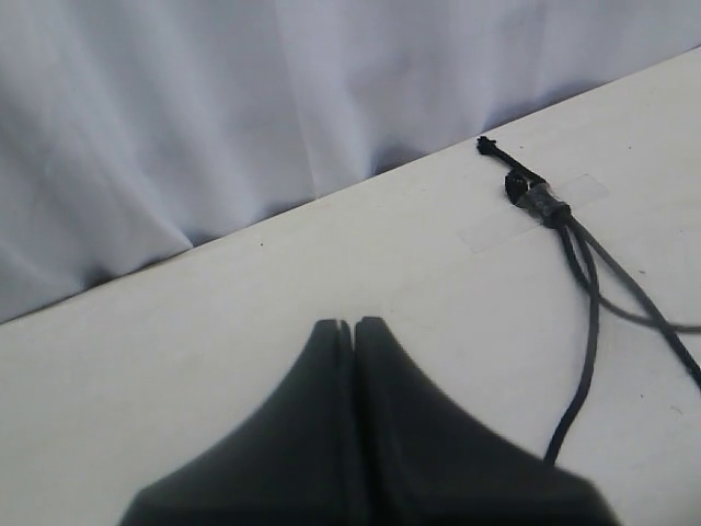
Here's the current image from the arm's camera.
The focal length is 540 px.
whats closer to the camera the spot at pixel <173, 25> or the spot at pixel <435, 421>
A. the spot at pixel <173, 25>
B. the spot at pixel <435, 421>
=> B. the spot at pixel <435, 421>
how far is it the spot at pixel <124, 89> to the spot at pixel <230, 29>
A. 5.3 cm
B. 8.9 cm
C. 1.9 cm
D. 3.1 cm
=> B. 8.9 cm
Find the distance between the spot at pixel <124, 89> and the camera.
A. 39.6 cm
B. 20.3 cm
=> A. 39.6 cm
